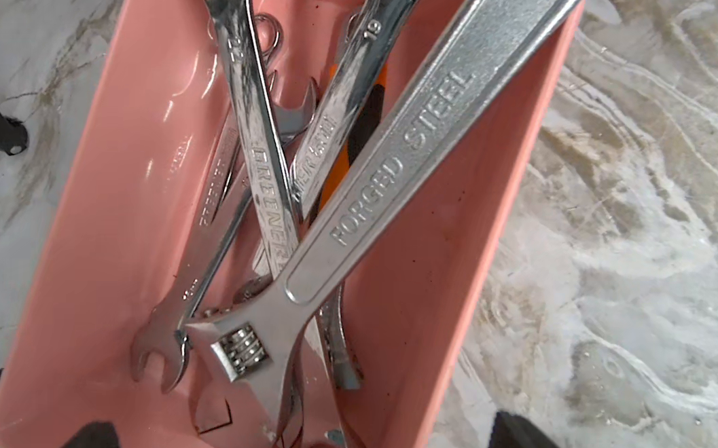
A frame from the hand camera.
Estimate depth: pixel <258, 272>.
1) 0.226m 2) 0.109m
1
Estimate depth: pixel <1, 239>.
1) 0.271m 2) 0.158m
1
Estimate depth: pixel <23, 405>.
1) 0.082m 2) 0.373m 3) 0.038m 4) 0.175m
4
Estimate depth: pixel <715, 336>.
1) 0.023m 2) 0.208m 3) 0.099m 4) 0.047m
2
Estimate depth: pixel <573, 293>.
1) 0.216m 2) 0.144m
1
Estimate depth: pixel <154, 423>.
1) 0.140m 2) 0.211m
2
